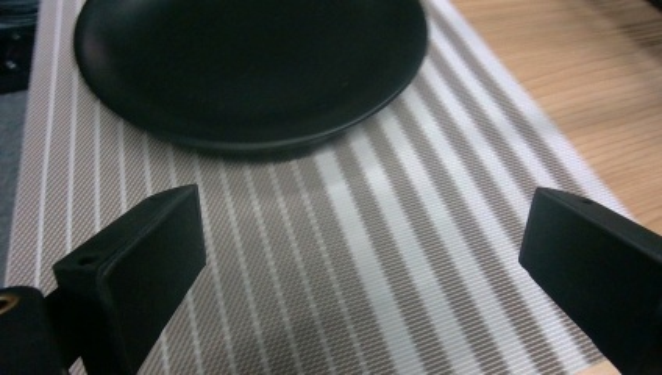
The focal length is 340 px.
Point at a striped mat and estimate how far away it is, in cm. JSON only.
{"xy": [375, 258], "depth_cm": 16.4}
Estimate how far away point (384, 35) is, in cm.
22.2
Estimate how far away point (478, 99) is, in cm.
21.9
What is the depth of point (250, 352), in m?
0.141
